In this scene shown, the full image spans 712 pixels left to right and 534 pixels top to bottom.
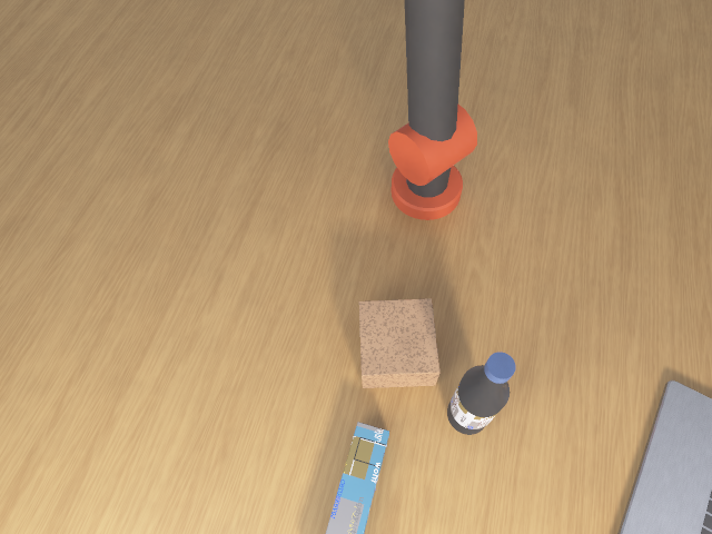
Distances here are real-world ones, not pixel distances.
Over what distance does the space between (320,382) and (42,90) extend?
92.0cm

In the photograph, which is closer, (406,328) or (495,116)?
(406,328)

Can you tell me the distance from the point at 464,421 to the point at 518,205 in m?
0.431

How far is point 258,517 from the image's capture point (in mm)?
685

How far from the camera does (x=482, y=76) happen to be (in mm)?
1082

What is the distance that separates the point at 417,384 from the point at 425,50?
1.534 ft

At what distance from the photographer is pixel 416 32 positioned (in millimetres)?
636

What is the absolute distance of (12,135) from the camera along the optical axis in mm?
1049

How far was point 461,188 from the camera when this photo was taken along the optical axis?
2.948 ft

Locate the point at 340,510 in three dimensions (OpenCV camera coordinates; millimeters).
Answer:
(-20, 317, 653)

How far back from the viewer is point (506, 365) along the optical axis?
53.9 centimetres

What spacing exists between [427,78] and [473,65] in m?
0.485

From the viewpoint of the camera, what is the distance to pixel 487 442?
0.721m

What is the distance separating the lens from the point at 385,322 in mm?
743

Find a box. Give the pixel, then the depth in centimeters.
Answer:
(398,344), 72.5 centimeters

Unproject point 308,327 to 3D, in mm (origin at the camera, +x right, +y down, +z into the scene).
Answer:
(-77, 99, 816)

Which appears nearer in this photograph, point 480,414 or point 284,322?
point 480,414

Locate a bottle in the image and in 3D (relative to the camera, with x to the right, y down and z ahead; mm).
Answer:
(481, 394), at (146, 149, 587)

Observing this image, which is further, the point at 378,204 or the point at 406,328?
the point at 378,204
